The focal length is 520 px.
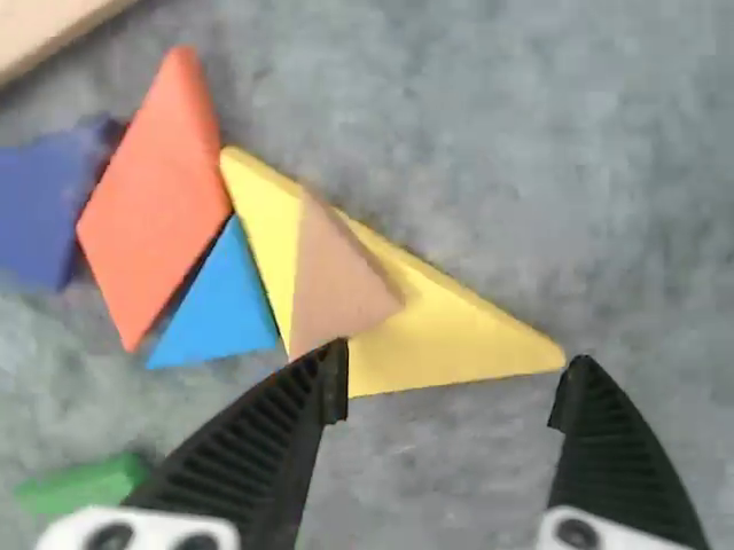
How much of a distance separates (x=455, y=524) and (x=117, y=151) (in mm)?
144

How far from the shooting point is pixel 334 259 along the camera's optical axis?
114 mm

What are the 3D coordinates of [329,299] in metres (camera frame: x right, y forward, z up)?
(-0.011, 0.118, -0.006)

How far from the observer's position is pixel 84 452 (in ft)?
0.50

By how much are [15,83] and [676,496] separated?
0.14m

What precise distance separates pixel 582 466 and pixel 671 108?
7.6 centimetres

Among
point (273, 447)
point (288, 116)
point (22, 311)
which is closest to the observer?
point (273, 447)

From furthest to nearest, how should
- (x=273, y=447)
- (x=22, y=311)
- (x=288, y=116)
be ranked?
(x=22, y=311), (x=288, y=116), (x=273, y=447)

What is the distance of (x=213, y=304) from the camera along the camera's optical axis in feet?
0.40

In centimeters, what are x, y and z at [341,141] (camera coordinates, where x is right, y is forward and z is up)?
(-0.8, 11.2, 2.9)

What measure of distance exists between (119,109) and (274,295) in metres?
0.05

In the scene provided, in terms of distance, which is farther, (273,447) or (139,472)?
(139,472)

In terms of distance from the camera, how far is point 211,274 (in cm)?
11.7

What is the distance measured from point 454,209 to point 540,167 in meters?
0.02

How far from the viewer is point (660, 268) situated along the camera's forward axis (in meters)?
0.12

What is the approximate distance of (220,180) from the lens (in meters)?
0.11

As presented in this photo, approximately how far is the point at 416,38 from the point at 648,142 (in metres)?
0.06

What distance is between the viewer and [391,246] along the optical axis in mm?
119

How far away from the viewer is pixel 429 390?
0.14 meters

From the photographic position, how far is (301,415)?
3.88 inches

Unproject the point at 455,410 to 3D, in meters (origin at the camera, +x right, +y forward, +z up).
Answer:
(0.022, 0.145, -0.038)

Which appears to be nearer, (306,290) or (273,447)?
(273,447)

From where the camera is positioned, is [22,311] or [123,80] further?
[22,311]
